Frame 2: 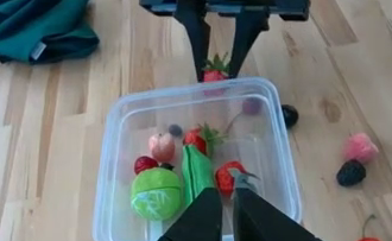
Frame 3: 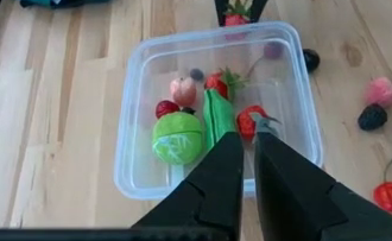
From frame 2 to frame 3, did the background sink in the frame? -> no
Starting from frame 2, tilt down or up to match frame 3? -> down
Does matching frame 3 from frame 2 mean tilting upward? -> no
